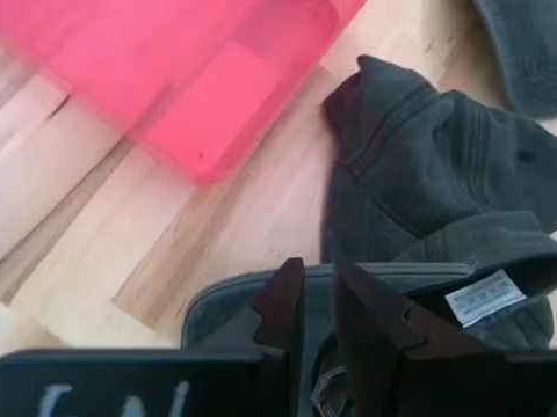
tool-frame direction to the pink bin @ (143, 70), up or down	up
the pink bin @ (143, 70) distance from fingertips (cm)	19.3
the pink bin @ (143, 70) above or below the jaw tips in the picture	above
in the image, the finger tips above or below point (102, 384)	above
